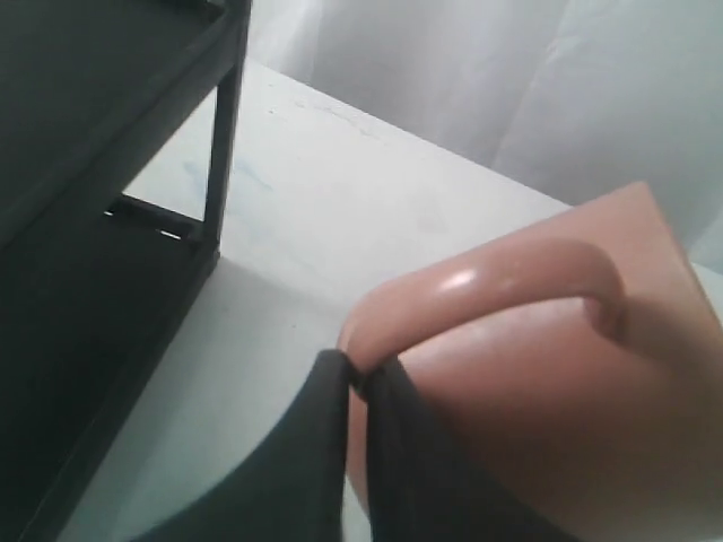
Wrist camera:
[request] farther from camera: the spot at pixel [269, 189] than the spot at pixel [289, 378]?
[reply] yes
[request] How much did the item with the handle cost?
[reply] The photo can't show what it cost.
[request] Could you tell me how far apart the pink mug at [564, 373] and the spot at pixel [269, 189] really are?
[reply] 0.377 m
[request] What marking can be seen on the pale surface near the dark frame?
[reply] There are faint bluish smudges on it.
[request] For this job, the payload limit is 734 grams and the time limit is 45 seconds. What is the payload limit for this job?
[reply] 734 grams
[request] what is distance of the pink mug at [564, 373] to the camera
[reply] 0.113 m
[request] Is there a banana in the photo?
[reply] No, there isn't one.
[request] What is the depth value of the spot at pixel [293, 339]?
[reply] 0.366 m
